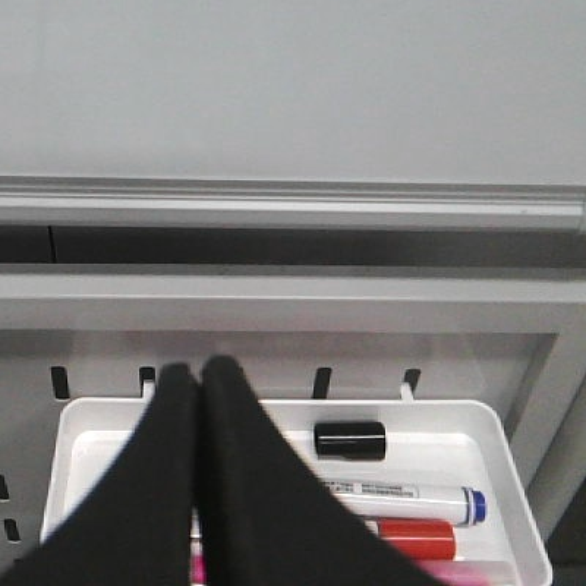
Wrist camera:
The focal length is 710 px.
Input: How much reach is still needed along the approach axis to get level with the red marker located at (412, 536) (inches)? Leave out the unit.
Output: 5.6
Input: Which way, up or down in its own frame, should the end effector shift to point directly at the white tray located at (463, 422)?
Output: down
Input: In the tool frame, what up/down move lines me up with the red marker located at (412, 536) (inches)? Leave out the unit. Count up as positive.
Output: -6.5
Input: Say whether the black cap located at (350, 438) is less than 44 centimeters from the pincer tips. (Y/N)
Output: Y
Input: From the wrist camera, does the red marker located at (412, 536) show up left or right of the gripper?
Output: right
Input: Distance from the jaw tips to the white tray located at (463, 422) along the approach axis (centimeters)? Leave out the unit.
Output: 18.7
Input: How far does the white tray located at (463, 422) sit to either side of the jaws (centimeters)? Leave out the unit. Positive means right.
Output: 12.5
